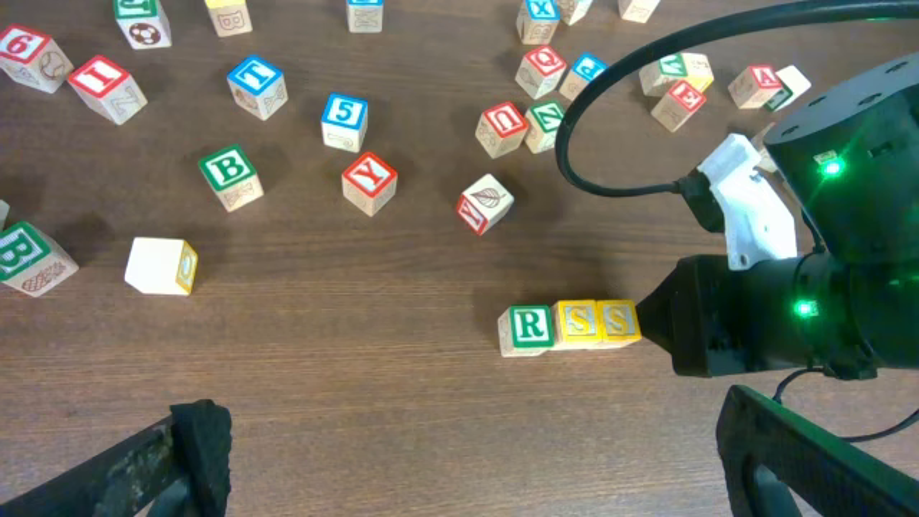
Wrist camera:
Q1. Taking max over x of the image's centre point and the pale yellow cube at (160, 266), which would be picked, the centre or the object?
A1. The centre.

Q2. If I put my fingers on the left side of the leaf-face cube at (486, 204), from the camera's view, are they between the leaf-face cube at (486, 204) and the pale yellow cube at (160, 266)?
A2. Yes.

